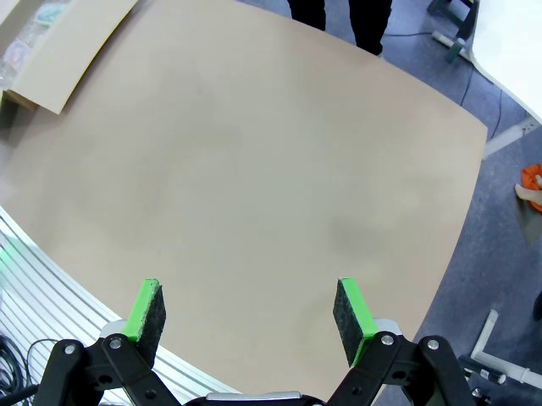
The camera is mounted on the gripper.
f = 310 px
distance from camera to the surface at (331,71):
0.48 m
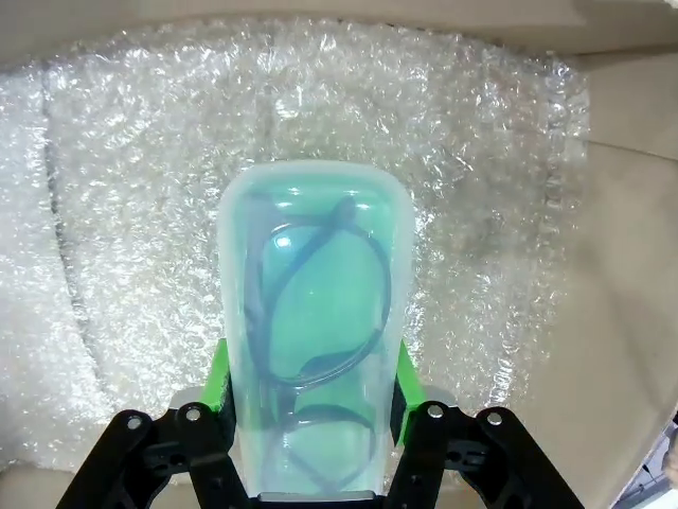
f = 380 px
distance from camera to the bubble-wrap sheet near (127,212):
0.14 m
